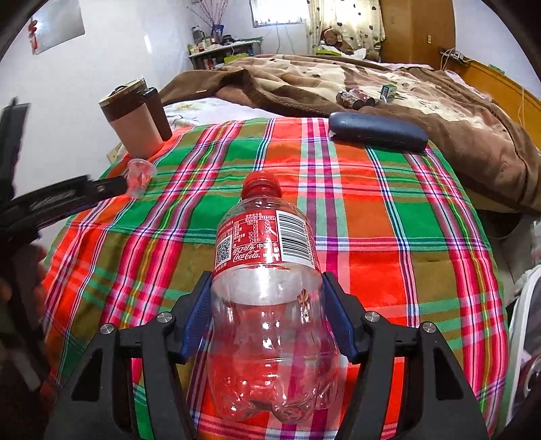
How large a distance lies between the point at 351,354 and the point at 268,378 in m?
0.033

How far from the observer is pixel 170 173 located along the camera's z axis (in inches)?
9.82

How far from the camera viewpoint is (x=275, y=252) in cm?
10.0

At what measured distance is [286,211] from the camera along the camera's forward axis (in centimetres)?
12.2

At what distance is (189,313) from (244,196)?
98 mm

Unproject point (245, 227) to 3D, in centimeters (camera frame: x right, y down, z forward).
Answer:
(-1.0, 0.2, 11.1)

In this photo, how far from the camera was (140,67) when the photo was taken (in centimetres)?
104.2

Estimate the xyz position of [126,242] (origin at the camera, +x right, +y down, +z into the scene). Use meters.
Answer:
(-0.141, 0.018, 0.178)

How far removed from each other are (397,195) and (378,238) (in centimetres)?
6.1

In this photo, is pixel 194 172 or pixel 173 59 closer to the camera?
pixel 194 172

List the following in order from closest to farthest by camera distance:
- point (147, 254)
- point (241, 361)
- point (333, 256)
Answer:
point (241, 361), point (333, 256), point (147, 254)

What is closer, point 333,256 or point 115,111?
point 333,256

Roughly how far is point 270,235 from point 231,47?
2401mm

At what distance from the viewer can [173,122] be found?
0.478m

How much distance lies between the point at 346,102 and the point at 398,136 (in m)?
0.391

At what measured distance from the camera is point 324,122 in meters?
0.275

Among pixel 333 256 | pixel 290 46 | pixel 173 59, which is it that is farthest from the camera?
pixel 290 46

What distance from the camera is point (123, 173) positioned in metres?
0.288

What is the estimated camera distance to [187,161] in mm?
261

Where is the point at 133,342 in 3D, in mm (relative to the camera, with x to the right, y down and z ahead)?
(-52, 47, 61)

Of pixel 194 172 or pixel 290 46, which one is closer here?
pixel 194 172

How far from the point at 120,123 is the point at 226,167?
0.202 metres

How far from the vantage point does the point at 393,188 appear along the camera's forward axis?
0.179 m
